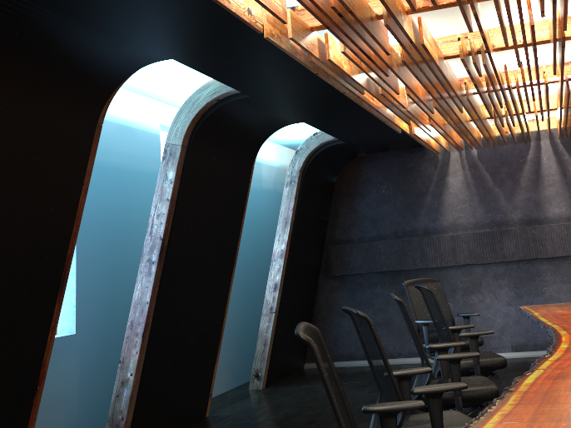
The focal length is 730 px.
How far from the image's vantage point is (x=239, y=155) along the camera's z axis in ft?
26.1

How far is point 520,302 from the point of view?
1048 cm

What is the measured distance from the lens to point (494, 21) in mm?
6622

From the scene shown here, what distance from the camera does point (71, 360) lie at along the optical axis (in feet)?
23.4

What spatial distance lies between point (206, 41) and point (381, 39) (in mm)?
1225

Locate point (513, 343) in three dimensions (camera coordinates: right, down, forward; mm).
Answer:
(3178, 1772, 10505)

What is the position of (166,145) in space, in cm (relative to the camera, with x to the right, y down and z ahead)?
(-111, -64, 690)

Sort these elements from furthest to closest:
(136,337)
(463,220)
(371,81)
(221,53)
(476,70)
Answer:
(463,220) → (136,337) → (371,81) → (476,70) → (221,53)

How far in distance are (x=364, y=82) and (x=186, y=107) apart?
5.70 feet

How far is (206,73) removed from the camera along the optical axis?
5.83 metres

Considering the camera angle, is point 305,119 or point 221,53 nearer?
point 221,53

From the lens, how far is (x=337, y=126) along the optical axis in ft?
28.1

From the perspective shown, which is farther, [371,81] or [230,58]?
[371,81]

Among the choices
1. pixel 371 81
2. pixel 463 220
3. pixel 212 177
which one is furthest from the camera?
pixel 463 220

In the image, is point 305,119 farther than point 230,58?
Yes

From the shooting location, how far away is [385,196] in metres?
11.2

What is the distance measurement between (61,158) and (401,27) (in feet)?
8.35

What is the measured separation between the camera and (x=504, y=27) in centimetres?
488

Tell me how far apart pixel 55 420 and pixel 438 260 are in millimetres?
5881

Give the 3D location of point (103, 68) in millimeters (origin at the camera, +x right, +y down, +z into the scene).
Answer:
(-1300, -1029, 5195)

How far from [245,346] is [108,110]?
14.2 feet

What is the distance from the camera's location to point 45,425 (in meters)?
6.77

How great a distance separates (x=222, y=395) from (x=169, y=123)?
11.4 feet
